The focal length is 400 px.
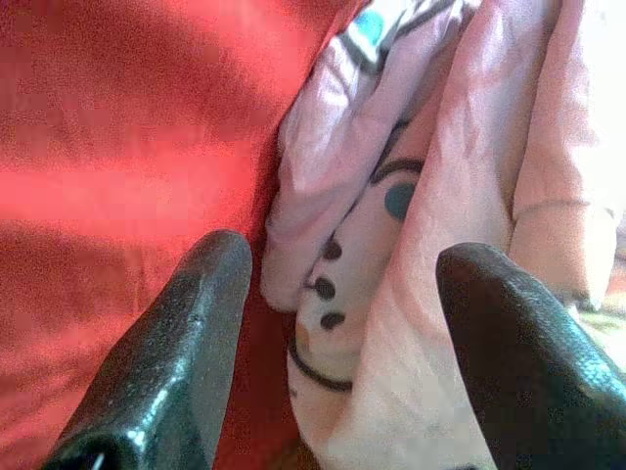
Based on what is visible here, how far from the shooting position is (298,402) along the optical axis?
312mm

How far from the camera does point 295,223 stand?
0.935ft

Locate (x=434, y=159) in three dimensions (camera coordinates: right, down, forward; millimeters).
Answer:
(63, -39, 206)

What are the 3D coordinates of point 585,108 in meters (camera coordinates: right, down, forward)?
(0.119, -0.055, 0.171)

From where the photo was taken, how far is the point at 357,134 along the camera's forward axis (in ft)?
0.83

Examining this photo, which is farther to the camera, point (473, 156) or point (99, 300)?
point (473, 156)

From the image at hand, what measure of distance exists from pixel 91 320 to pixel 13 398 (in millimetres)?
41

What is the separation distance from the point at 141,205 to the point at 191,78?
1.82 inches

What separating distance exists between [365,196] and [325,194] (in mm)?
27

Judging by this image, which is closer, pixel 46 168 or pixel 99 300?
pixel 46 168

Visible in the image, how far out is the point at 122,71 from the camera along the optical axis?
0.10 metres

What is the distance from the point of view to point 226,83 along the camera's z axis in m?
0.14

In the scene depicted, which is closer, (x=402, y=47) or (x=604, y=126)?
(x=604, y=126)

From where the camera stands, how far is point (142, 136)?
0.12 metres

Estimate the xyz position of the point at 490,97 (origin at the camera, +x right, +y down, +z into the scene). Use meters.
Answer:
(0.090, -0.069, 0.199)

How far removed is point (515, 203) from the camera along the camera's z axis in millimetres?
187

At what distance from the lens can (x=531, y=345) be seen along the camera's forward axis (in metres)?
0.06

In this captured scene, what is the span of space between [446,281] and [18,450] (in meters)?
0.21

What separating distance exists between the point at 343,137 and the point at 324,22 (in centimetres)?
7.1

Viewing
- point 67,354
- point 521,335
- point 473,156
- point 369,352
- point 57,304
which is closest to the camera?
point 521,335

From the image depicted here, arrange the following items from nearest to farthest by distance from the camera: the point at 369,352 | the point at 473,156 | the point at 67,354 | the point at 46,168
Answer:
the point at 46,168, the point at 67,354, the point at 473,156, the point at 369,352

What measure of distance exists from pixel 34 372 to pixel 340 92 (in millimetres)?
212

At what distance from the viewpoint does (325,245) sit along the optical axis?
0.29 meters
